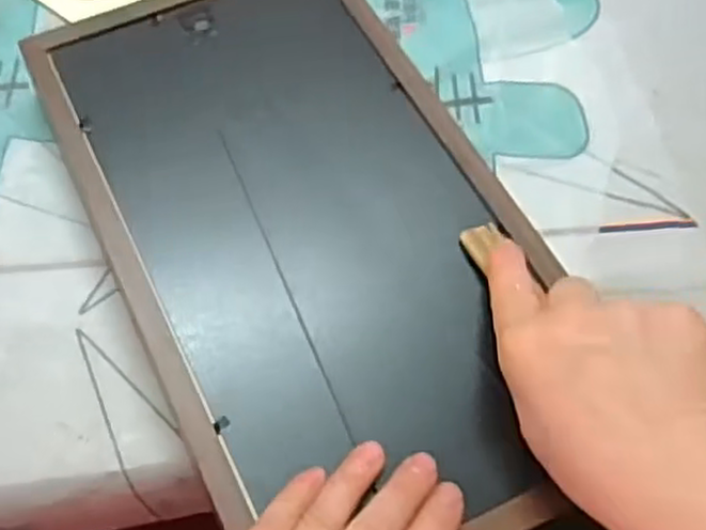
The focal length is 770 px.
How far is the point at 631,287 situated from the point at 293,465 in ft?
0.73

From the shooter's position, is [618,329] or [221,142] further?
[221,142]

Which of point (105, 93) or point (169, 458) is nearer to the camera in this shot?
point (169, 458)

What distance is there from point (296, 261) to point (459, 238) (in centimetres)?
8.3

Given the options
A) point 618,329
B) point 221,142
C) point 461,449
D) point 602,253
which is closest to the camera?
point 618,329

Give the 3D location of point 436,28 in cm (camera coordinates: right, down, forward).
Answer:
(5.3, -15.7, 52.5)

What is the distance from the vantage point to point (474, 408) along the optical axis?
360 mm

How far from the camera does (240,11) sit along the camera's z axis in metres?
0.45

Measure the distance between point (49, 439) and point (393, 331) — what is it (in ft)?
0.58

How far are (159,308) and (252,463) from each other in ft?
0.28

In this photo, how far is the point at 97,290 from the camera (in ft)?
1.34

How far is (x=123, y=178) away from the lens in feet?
1.29

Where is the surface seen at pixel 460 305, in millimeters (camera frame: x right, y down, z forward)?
(50, 19, 382)

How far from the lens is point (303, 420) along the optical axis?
34.9cm

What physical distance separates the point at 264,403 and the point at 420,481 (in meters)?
0.07

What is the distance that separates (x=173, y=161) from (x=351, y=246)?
10.6 cm

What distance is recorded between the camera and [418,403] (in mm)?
357

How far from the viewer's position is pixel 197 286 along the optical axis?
1.217ft

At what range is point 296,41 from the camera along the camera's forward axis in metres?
0.45

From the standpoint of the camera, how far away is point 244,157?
0.41 meters

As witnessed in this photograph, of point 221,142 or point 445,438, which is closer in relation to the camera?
point 445,438

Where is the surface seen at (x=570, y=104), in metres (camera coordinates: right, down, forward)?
(0.132, -0.100, 0.507)

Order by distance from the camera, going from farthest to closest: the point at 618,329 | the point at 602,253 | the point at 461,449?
the point at 602,253, the point at 461,449, the point at 618,329
